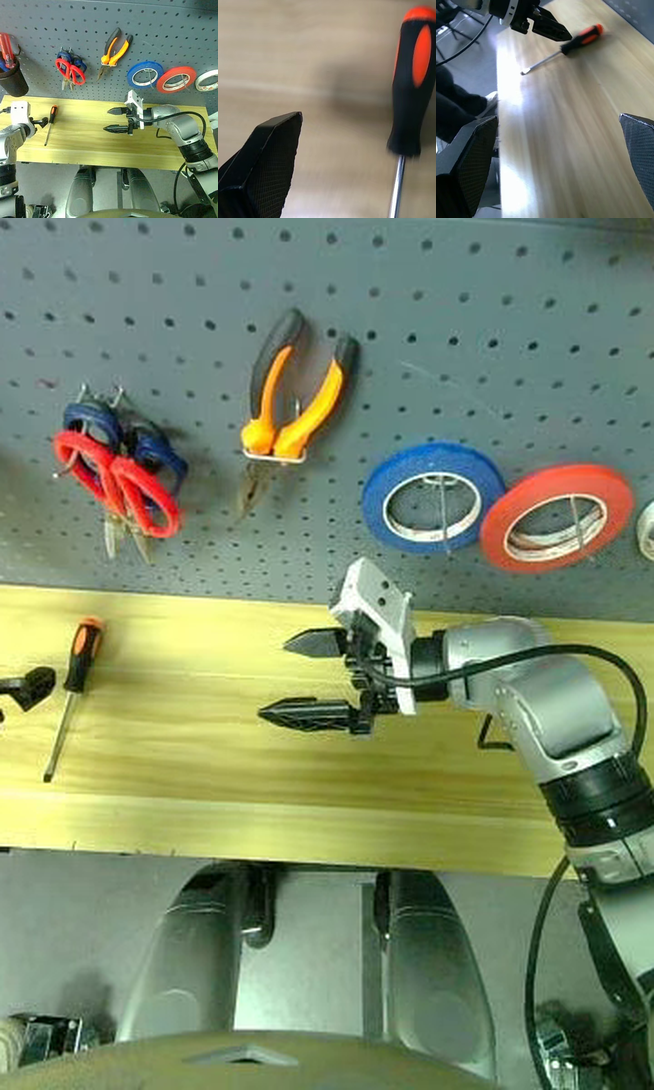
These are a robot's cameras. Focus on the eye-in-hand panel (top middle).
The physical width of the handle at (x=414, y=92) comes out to 0.023 metres.
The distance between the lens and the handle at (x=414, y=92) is 0.123 metres.
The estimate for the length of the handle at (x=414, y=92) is 0.088 metres.
